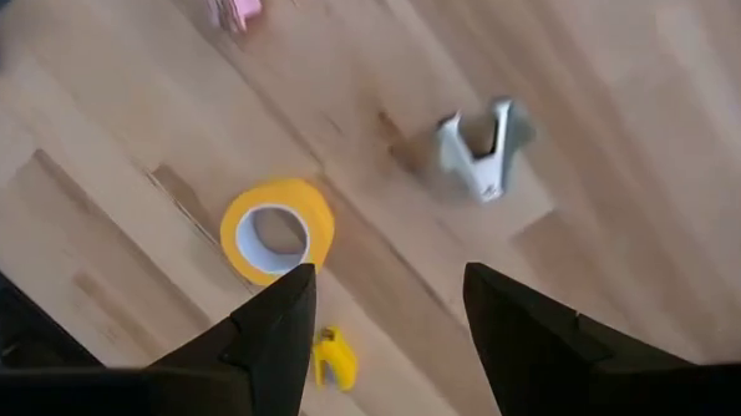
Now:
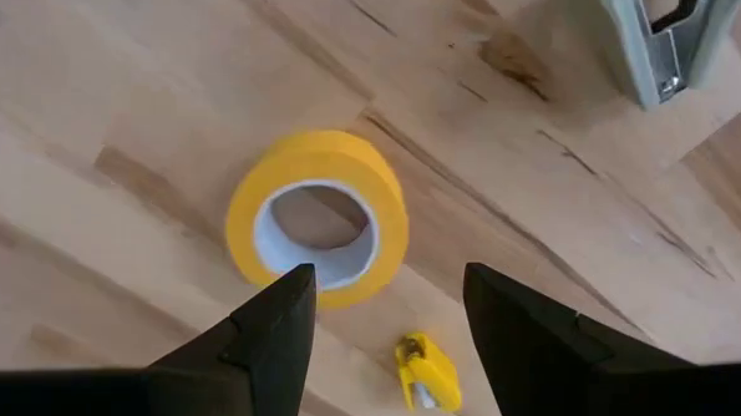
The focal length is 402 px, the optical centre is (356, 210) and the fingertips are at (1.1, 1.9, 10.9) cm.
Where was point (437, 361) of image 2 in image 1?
[340, 345]
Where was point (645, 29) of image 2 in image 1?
[469, 158]
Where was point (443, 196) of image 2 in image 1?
[361, 235]
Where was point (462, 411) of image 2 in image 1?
[353, 390]
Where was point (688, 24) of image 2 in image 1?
[495, 159]
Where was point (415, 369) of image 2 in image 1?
[324, 349]
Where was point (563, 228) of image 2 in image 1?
[437, 271]
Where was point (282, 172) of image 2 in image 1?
[260, 196]
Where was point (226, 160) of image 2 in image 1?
[231, 185]
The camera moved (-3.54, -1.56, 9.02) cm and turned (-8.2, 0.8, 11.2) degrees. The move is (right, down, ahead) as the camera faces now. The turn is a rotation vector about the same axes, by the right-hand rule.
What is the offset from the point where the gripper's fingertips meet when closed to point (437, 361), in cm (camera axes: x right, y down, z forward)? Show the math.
In image 1: (340, 345)
Lens distortion: small
Corrected for the turn = (340, 345) rotated by (8.2, -0.8, -11.2) degrees = (355, 285)
Parallax in x = 355 - 437 = -82 px
Pixels from centre = 355 - 356 = -1 px
Depth = (focal length * move right - pixels from centre * move ahead) / parallax = (402 * (-3.54) - (-1) * 9.02) / (-82) = (-1423.08 - (-9.02)) / (-82) = -1414.06 / (-82) = 17.2 cm
Right of the camera = (x - centre x) * depth / focal length = (437 - 356) * 17.2 / 402 = 3.5 cm
Down from the camera = (y - centre y) * depth / focal length = (361 - 210) * 17.2 / 402 = 6.5 cm
Offset = (right, down, depth) - fingertips = (3.5, 6.5, 17.2) - (1.1, 1.9, 10.9) = (2.4, 4.6, 6.3) cm
Between the fingers? no
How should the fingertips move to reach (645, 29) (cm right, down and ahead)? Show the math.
In image 1: (469, 158)
Lens distortion: small
Corrected for the turn = (469, 158) rotated by (8.2, -0.8, -11.2) degrees = (448, 77)
Parallax in x = 448 - 645 = -197 px
Pixels from centre = 448 - 356 = 92 px
Depth = (focal length * move right - pixels from centre * move ahead) / parallax = (402 * (-3.54) - 92 * 9.02) / (-197) = (-1423.08 - 829.84) / (-197) = -2252.92 / (-197) = 11.4 cm
Right of the camera = (x - centre x) * depth / focal length = (645 - 356) * 11.4 / 402 = 8.2 cm
Down from the camera = (y - centre y) * depth / focal length = (29 - 210) * 11.4 / 402 = -5.1 cm
Offset = (right, down, depth) - fingertips = (8.2, -5.1, 11.4) - (1.1, 1.9, 10.9) = (7.1, -7.0, 0.5) cm
Between the fingers? no
